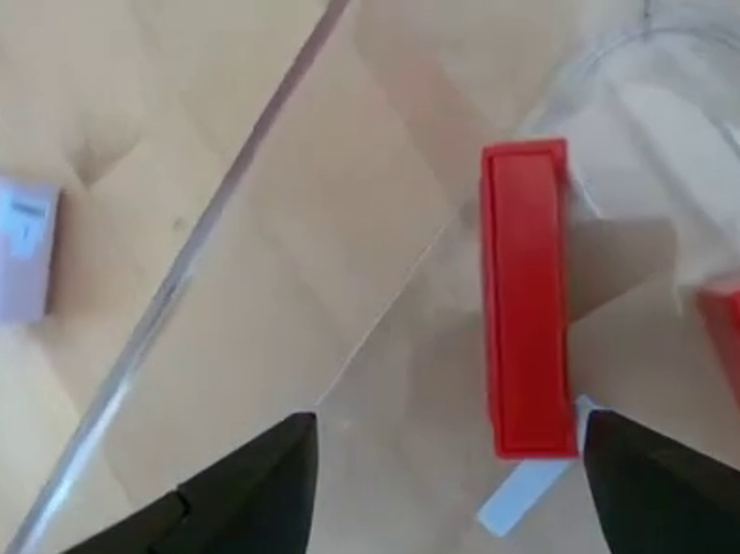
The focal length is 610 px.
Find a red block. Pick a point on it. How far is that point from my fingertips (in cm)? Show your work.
Where the fingertips would meet: at (460, 438), depth: about 10.9 cm
Red block: at (523, 186), depth: about 12.3 cm
Ahead = object depth - fingertip depth = 12.3 - 10.9 = 1.4 cm
Right of the fingertips: about 1.4 cm
Down from the fingertips: about -4.8 cm
Distance = sqrt(ahead^2 + right^2 + down^2) = sqrt(1.4^2 + 1.4^2 + (-4.8)^2) = 5.2 cm
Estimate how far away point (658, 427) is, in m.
0.147
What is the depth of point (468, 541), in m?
0.164
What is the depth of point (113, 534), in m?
0.064
